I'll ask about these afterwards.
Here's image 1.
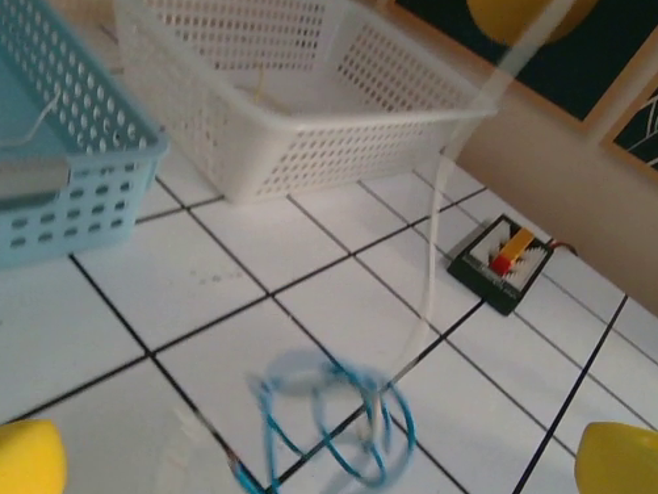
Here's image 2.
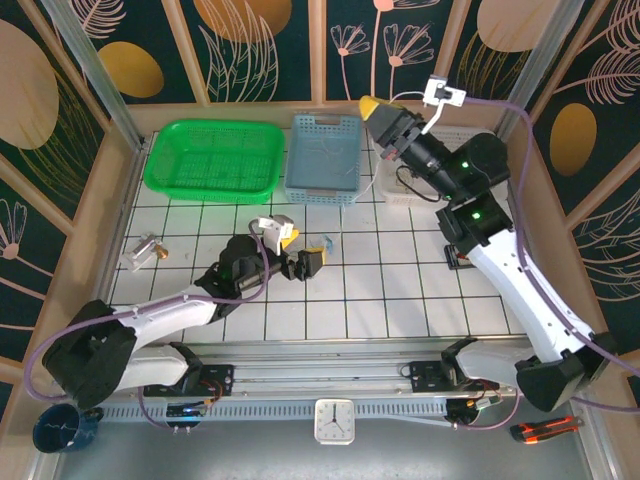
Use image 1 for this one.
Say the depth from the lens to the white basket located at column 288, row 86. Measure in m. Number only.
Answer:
0.634
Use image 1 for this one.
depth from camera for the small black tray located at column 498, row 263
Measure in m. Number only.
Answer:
0.482
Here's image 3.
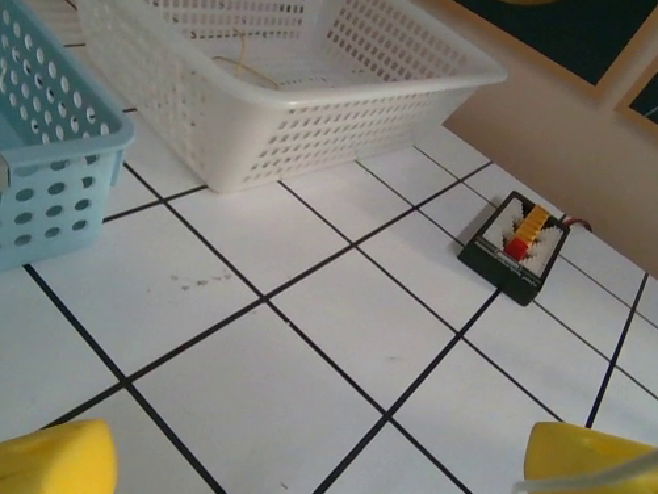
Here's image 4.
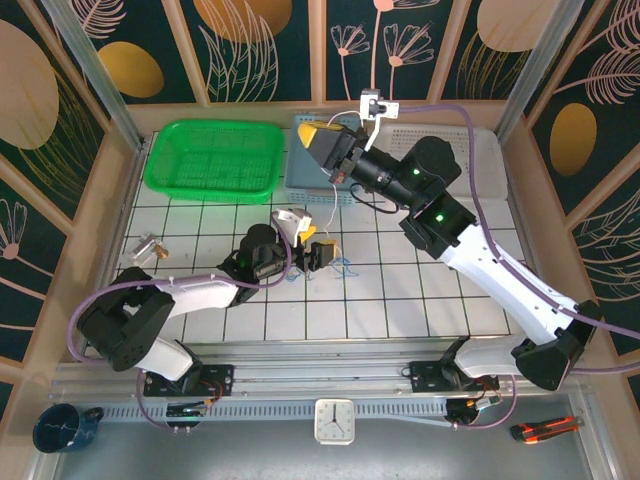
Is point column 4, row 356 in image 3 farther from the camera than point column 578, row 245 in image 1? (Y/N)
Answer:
N
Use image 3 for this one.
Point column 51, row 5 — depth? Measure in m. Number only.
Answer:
0.481
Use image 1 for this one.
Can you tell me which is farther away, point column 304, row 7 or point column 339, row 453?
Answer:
point column 304, row 7
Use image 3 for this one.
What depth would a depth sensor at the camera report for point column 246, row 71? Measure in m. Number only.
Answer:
0.521
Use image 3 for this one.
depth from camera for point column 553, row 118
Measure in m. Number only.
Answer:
0.621
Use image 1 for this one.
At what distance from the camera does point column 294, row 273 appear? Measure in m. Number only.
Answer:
0.393
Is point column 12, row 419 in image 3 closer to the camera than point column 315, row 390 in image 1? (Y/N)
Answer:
Y
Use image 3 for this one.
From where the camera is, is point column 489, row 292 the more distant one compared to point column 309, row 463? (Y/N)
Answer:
Y
